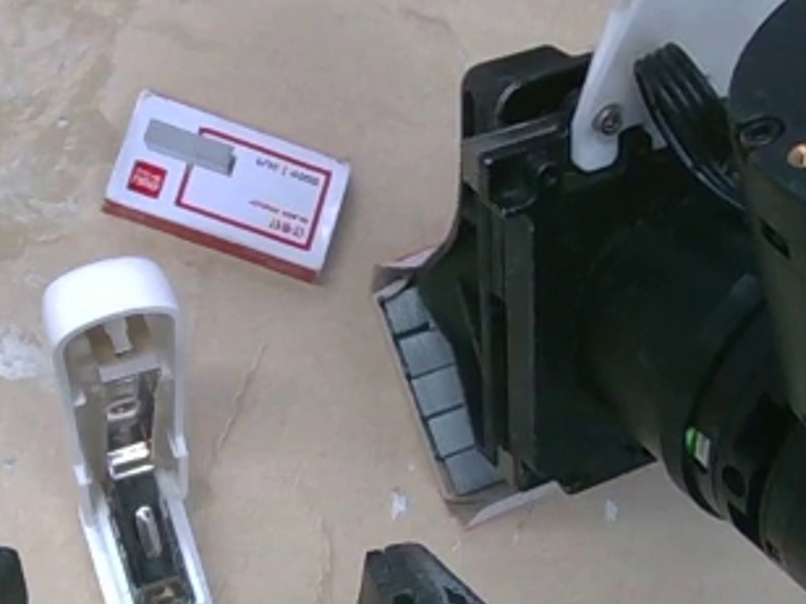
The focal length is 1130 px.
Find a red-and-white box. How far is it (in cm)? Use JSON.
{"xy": [213, 181], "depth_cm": 33.8}
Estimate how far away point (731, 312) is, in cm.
20.0
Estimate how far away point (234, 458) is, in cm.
34.2
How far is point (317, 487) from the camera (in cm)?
34.5
